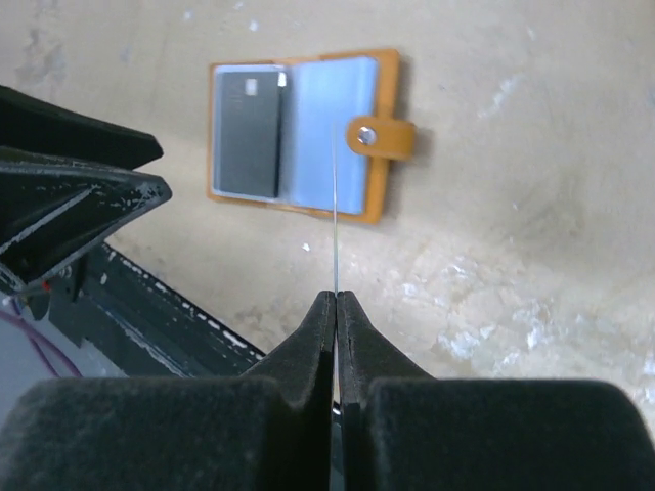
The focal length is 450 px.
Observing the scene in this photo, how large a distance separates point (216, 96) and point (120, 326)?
0.253m

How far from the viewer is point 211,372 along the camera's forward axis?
385mm

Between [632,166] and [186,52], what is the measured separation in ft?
1.064

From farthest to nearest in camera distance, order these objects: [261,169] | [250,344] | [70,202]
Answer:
[250,344] > [261,169] > [70,202]

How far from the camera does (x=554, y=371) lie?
0.791ft

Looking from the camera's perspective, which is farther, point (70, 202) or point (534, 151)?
point (534, 151)

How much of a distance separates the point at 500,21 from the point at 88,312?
45.6 cm

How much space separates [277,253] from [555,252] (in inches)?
7.45

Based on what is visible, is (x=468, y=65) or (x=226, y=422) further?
(x=468, y=65)

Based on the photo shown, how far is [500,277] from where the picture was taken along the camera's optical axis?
251mm

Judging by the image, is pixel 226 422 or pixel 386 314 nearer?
pixel 226 422

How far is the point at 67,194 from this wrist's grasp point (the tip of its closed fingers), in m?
0.138

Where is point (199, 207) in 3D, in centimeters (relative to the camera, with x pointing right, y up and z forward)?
(-10.7, 3.2, 37.5)

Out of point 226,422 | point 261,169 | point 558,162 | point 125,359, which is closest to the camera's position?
point 226,422

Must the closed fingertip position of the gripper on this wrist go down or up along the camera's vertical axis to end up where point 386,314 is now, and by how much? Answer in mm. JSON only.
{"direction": "down", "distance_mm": 28}

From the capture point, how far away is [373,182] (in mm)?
269

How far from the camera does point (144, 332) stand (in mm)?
428

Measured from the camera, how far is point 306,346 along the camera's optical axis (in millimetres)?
94

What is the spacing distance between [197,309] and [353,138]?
0.727ft

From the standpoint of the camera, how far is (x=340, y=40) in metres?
0.288

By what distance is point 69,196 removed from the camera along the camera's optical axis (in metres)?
0.204

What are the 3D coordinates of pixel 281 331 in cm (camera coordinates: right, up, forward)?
(-3.5, -6.7, 34.2)

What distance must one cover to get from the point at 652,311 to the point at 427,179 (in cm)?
13.6

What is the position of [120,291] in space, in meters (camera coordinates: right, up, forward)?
(-0.204, -0.045, 0.442)

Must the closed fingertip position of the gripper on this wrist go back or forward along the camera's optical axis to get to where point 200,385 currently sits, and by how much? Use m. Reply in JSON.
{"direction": "back", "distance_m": 0.115}

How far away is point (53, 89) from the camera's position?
47.0cm

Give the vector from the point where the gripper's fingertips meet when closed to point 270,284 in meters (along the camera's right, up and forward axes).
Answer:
(-0.046, -0.013, 0.193)
